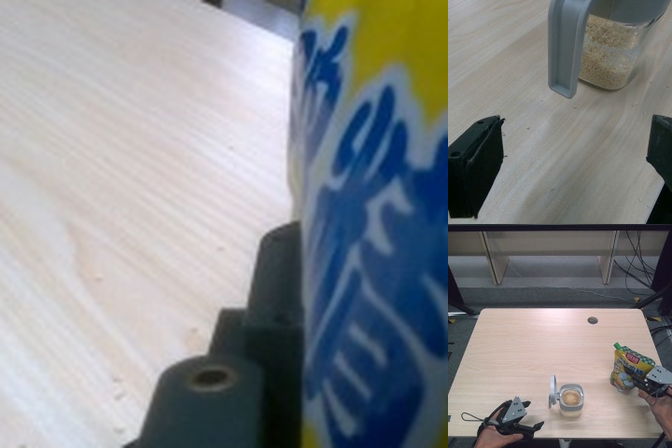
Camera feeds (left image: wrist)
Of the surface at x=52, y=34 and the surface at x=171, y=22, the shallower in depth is the surface at x=52, y=34.
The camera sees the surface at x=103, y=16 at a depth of 60.2 cm.
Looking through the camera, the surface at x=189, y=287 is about 28.3 cm away.
